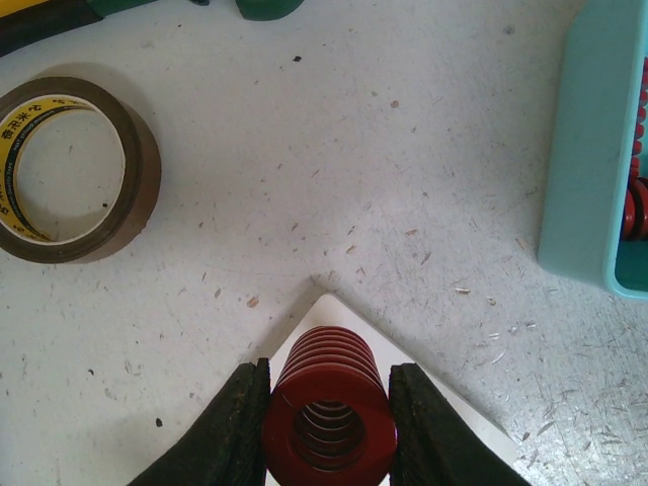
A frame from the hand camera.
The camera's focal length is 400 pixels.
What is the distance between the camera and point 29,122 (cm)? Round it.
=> From the viewpoint of this photo, point 29,122 is 22 centimetres away.
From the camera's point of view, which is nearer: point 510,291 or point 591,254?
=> Of the two, point 510,291 and point 591,254, the one nearest the camera is point 591,254.
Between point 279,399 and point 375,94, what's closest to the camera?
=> Weighing point 279,399 against point 375,94 for camera distance, the nearer is point 279,399.
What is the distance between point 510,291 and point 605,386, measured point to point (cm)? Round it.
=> The real-world distance between point 510,291 and point 605,386 is approximately 7 centimetres.
